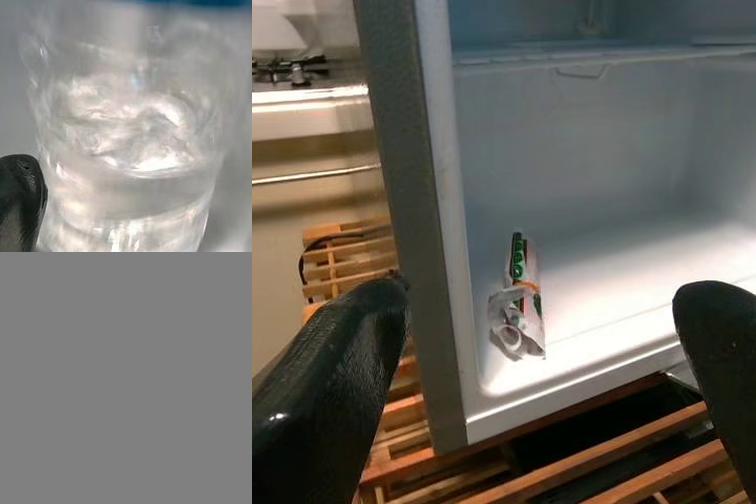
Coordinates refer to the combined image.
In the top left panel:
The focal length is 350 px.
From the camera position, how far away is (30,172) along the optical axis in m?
0.09

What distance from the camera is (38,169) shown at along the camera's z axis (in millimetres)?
92

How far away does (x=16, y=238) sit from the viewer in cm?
7.2

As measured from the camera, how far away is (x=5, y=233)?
0.07 m

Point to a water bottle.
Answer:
(133, 164)

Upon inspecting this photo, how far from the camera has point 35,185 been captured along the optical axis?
0.08m

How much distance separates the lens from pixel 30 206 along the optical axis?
0.259ft

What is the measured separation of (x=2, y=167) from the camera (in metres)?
0.09
